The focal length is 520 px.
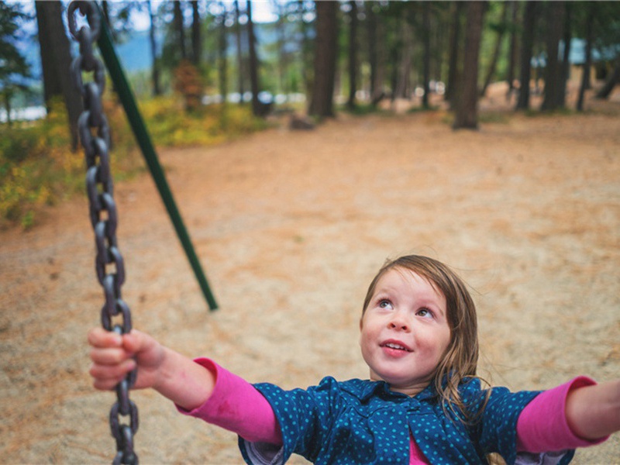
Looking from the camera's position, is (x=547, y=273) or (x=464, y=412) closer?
(x=464, y=412)

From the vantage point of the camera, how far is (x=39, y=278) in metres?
4.70

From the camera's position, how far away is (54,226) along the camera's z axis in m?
6.14

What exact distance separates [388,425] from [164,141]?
37.4 ft

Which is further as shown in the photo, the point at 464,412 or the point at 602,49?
the point at 602,49

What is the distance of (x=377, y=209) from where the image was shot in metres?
6.24

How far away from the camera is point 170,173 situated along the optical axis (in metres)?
8.91

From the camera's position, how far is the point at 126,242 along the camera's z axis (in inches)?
223

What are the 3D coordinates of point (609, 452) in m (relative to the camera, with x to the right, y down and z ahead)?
(1.30, 0.96, 2.25)

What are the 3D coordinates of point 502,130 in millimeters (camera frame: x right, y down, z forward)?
(4256, -2252, 11453)

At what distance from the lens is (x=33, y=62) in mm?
7969

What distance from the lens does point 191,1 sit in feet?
50.1

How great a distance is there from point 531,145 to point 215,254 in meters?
6.59

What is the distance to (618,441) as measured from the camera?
7.59 ft

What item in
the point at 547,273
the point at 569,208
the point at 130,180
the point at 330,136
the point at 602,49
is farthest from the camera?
the point at 602,49

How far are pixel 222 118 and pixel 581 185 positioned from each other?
383 inches

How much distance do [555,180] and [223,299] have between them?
15.3 feet

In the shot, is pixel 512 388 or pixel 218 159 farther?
pixel 218 159

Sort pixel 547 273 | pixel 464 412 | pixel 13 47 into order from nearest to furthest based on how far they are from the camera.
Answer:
pixel 464 412, pixel 547 273, pixel 13 47

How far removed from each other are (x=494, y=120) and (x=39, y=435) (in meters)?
13.0

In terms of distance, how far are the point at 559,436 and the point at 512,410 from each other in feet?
0.48

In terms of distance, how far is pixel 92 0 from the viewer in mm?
1142

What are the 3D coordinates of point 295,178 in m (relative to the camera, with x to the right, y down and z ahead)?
(-0.23, -0.85, 8.20)
